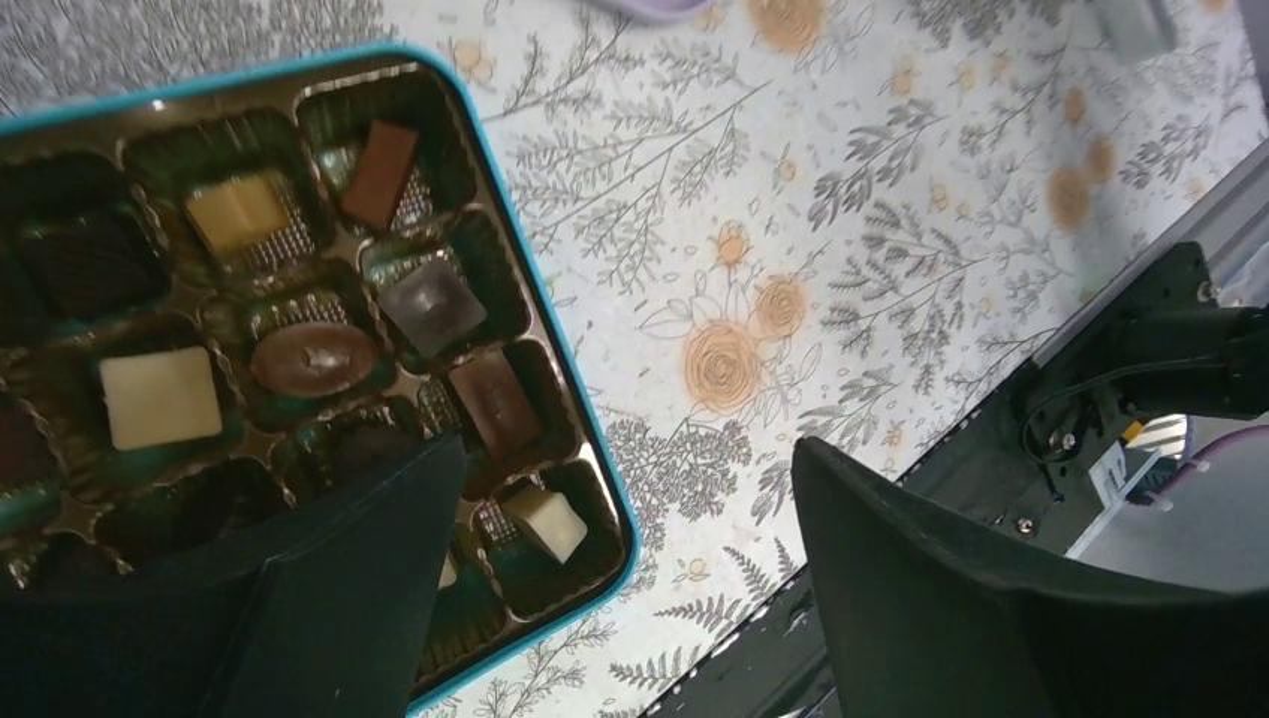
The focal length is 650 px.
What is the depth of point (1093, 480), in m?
0.40
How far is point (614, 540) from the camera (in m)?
0.21
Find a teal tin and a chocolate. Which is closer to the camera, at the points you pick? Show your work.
Teal tin: pixel (112, 157), depth ≈ 16.4 cm
Chocolate: pixel (380, 175), depth ≈ 20.0 cm
Depths: 16.4 < 20.0
Closer: teal tin
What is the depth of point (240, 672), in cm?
6.5
